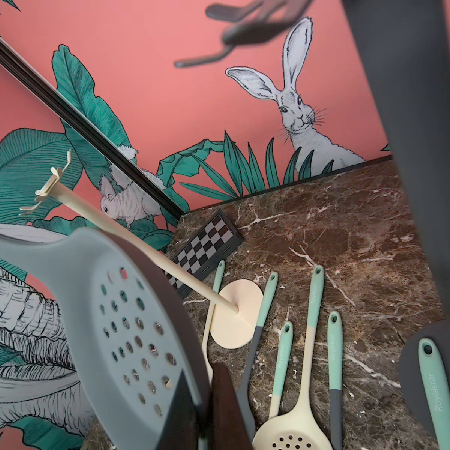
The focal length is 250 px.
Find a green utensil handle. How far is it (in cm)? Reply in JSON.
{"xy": [270, 289], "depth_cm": 49.3}
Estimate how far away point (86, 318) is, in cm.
13.3
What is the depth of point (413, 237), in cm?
38.6
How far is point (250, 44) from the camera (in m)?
0.457
